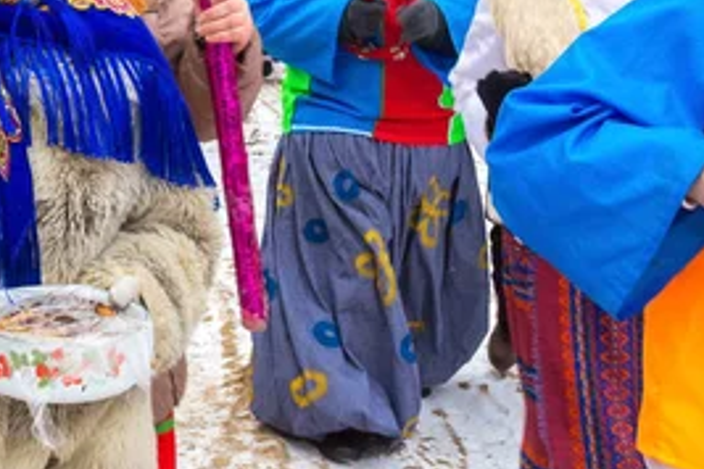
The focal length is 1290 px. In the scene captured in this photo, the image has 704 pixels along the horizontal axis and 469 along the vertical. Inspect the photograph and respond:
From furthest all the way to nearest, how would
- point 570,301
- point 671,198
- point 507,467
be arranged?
point 507,467 → point 570,301 → point 671,198

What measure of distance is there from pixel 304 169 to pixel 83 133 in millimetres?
2401

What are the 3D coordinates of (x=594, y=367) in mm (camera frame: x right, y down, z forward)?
(595, 325, 3246)

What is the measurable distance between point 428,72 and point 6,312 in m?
2.71

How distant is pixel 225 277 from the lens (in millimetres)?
6495

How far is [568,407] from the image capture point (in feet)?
10.7

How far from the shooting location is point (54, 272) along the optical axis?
2.23 meters

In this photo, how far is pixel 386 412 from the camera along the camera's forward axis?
4526 millimetres

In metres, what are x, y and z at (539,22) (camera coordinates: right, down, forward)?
(0.49, -0.56, 3.41)

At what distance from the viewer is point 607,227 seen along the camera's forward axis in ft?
6.77

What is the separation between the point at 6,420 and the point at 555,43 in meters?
1.84

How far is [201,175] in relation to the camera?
7.95 feet

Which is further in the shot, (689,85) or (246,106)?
(246,106)

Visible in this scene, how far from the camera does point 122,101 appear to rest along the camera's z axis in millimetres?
2278

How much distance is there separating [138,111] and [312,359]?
2.33 m

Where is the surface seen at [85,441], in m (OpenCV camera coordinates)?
(-0.46, 0.35, 2.24)

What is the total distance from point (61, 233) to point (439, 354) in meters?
2.87

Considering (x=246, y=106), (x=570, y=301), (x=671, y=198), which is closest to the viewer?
(x=671, y=198)

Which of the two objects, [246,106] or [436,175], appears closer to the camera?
[246,106]

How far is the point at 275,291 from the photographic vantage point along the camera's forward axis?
4.64m

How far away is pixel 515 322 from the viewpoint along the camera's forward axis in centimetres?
358

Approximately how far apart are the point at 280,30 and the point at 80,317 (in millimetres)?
2473

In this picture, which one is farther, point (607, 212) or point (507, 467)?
point (507, 467)
